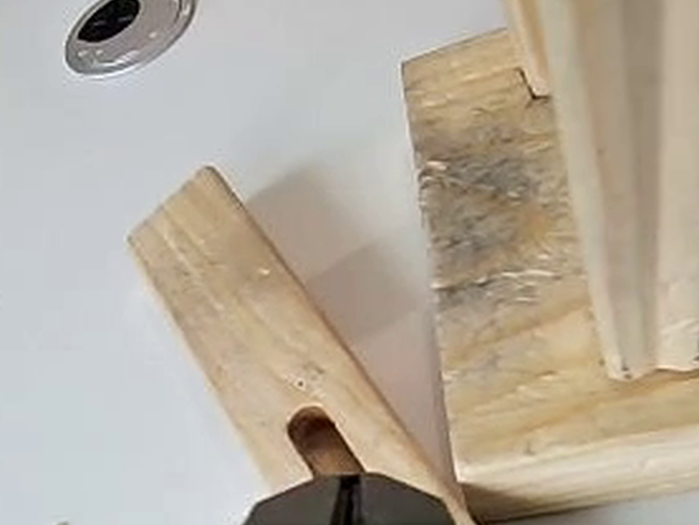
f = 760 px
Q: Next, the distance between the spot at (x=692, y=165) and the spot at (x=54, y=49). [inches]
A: 12.5 in
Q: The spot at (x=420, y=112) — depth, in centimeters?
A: 19.8 cm
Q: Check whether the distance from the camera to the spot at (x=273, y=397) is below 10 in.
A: yes
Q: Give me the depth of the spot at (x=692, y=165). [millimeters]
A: 103 mm
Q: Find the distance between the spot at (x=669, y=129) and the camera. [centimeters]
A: 10.0 cm
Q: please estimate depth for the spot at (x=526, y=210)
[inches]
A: 6.6 in
